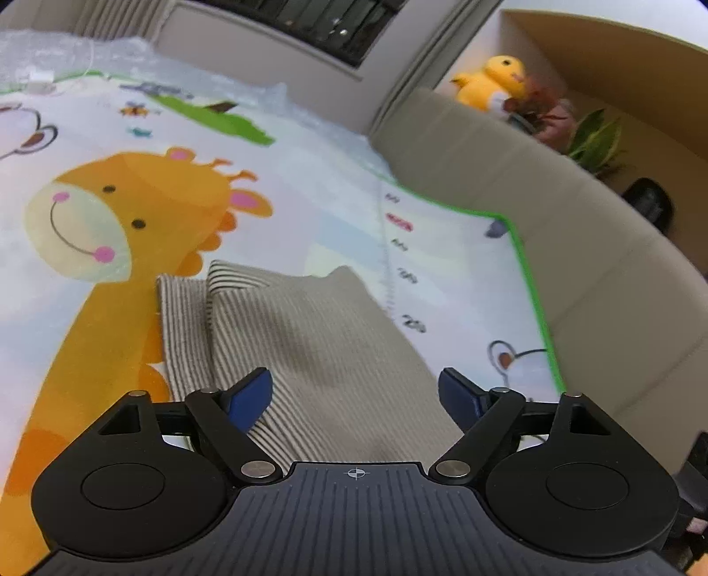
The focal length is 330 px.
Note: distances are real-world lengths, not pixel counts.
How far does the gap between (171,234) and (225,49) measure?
191.7cm

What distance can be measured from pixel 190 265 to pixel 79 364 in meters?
0.129

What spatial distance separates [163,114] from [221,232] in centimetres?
34.1

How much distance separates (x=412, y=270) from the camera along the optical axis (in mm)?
484

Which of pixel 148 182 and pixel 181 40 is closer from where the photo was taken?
pixel 148 182

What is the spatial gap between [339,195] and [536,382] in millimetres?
434

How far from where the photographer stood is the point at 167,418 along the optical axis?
0.081 m

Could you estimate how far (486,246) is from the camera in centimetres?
60.9

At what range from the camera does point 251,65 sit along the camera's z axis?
155.9 cm

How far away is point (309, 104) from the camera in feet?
5.905

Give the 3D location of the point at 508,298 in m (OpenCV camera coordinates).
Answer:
(0.260, 0.010, 0.529)

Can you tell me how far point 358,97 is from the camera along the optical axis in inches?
71.68

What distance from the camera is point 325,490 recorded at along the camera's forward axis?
52mm

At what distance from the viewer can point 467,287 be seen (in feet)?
1.789

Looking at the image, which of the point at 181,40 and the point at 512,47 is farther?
the point at 181,40

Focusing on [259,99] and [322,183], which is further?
[259,99]

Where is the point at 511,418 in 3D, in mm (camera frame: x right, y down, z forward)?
(42, 34, 78)

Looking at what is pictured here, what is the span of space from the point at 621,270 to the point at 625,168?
879 millimetres

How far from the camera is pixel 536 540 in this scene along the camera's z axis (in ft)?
0.120

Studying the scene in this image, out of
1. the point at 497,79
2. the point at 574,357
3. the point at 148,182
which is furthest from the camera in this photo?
the point at 497,79

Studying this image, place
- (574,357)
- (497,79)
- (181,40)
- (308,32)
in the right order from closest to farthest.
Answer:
1. (574,357)
2. (497,79)
3. (181,40)
4. (308,32)

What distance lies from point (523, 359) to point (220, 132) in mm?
616

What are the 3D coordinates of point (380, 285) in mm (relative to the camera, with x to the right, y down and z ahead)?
(28, -9, 401)
